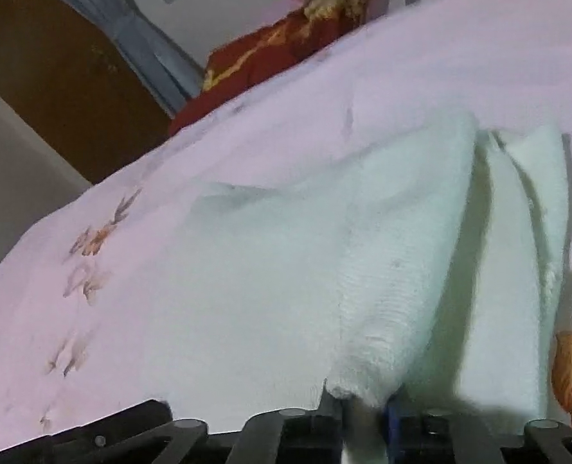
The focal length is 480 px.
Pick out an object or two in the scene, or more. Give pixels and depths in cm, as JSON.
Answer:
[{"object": "white garment", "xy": [364, 267], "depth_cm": 16.3}]

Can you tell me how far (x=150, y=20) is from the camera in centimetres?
189.6

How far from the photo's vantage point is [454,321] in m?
0.144

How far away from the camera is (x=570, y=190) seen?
176 mm

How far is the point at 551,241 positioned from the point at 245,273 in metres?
0.125

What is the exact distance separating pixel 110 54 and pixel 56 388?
198.9 cm

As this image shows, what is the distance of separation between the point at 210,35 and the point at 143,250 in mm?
1749

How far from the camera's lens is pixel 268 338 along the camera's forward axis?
0.180 metres

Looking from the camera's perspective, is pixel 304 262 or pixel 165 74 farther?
pixel 165 74

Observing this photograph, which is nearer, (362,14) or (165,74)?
(362,14)

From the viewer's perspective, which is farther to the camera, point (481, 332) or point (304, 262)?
point (304, 262)

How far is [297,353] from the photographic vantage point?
0.167 m

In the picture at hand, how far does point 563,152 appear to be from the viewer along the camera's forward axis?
7.13 inches

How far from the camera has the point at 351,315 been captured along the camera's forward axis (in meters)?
0.152

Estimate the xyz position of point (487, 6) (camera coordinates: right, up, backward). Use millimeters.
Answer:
(147, 179, -318)

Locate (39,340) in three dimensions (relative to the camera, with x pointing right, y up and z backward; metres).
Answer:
(-0.269, -0.107, -0.458)

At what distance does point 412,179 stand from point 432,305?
0.060 metres

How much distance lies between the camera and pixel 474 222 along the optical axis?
6.32 inches
